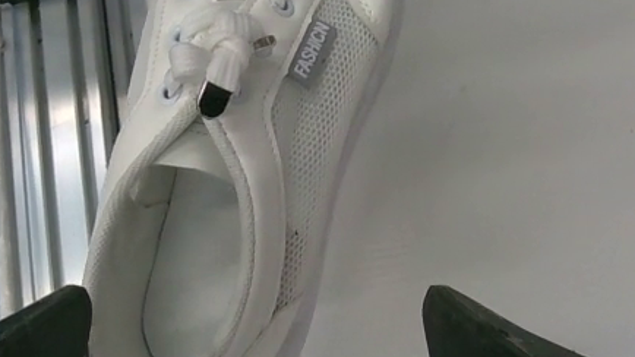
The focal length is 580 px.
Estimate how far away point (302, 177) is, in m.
0.19
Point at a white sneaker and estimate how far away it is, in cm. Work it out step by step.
Position in the image: (275, 16)
Edge pixels: (130, 105), (344, 163)
Size in pixels = √((344 - 130)² + (163 - 105)²) = 222 px
True size ≈ 7.6 cm
Distance = focal length × true size / size in pixels = 580 × 7.6 / 222 = 19.9 cm
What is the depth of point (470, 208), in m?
0.34
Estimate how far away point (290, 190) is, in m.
0.19
